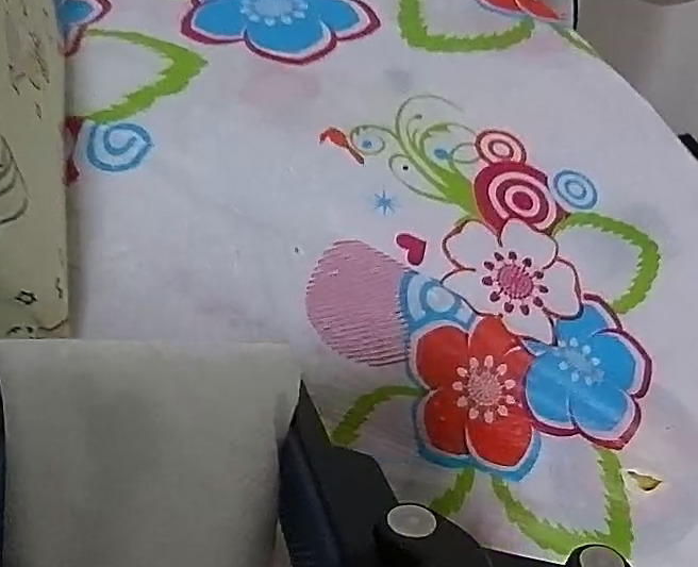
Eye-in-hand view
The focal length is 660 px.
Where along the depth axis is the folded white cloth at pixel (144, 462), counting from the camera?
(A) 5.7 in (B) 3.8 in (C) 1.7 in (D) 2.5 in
B
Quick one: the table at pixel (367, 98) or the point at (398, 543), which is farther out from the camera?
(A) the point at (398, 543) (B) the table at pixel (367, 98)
B
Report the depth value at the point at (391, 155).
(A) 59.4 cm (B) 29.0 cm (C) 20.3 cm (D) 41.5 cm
C
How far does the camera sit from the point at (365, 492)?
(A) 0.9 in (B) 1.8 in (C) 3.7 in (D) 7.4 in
C
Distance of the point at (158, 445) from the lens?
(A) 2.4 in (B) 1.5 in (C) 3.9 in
C
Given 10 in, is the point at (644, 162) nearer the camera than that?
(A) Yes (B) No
A
